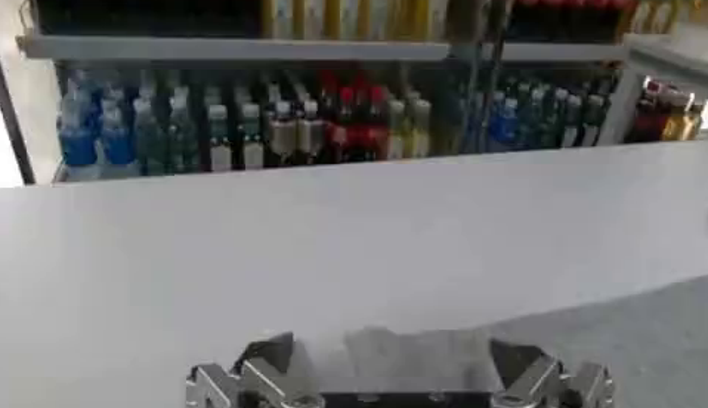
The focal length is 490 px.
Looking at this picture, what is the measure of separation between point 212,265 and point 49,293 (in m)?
0.08

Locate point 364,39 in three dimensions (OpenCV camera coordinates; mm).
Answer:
(25, -373, 1129)

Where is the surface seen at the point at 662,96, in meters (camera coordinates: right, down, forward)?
(0.963, -0.333, 1.505)

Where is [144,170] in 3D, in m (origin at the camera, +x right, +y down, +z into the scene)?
(-0.470, -0.073, 1.108)

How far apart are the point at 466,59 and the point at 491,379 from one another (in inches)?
41.07

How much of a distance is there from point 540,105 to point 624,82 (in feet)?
0.70

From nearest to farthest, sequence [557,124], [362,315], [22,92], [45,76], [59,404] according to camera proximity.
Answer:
[59,404]
[362,315]
[22,92]
[45,76]
[557,124]

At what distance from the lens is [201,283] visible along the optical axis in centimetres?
25.7

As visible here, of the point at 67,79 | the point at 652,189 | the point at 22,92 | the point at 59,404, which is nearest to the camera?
the point at 59,404

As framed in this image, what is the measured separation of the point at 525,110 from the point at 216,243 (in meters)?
1.22

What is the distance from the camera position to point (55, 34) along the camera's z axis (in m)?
0.94

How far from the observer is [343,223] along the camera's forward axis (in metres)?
0.32

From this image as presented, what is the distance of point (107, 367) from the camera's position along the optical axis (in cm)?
20.5

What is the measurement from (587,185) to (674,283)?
0.13 metres

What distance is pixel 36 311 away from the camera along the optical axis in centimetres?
23.1

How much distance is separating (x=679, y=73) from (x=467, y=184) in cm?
93.7

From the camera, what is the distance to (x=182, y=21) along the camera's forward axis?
1.01 metres

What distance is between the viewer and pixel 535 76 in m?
1.46

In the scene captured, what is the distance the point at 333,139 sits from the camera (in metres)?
1.21

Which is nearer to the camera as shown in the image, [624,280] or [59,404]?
[59,404]

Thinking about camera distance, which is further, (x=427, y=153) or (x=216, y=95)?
(x=427, y=153)

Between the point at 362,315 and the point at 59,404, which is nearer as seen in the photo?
the point at 59,404

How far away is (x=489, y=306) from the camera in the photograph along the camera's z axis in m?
0.26
